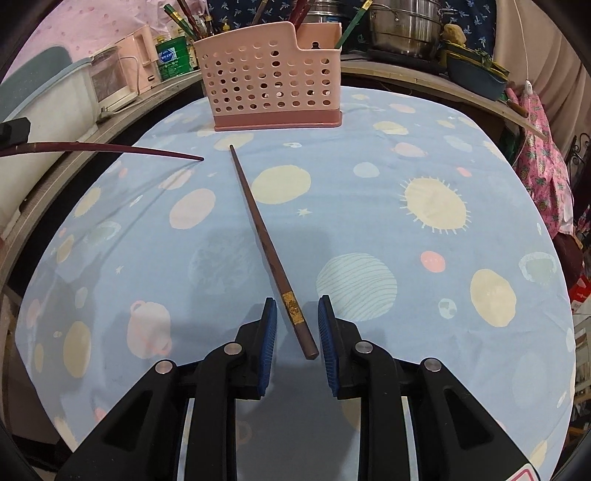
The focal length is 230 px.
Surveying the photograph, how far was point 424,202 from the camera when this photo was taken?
6.73 inches

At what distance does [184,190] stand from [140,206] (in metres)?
0.06

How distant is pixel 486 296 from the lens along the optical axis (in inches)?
4.58

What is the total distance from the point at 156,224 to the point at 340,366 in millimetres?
196

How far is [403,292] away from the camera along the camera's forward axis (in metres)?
0.13

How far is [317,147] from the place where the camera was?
23.2 cm

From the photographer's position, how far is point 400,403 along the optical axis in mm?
50

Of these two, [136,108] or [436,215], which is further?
[136,108]

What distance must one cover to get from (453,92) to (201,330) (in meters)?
0.71

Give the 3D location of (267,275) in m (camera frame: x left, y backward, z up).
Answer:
(0.019, -0.145, -0.017)

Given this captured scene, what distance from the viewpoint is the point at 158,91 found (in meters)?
0.36

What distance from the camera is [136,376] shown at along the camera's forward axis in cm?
10.5

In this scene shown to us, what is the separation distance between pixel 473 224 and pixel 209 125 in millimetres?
381

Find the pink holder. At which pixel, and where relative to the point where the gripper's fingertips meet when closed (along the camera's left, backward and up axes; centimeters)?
(273, 70), offset (2.9, -8.3, 24.9)

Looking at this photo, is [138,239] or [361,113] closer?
[138,239]

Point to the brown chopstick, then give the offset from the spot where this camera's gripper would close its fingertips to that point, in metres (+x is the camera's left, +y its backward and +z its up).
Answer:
(261, 222), offset (0.028, -0.041, 0.056)

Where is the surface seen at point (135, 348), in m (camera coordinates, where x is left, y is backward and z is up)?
(0.112, -0.118, -0.068)

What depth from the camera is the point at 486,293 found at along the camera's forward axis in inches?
4.64

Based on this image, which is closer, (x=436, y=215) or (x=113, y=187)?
(x=436, y=215)

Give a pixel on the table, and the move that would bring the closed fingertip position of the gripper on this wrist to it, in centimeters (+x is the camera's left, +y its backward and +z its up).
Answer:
(369, 165), offset (-6.9, -7.6, 11.7)
